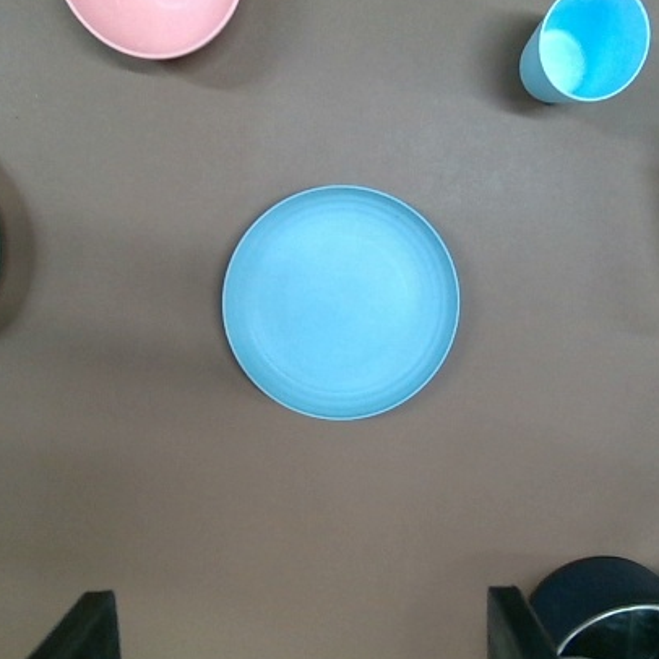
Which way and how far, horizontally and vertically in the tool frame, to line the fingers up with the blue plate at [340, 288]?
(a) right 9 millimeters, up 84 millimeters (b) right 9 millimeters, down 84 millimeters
a
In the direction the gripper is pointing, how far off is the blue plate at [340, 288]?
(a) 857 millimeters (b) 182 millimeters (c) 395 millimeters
c
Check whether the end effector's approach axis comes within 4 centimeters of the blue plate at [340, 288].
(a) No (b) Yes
a
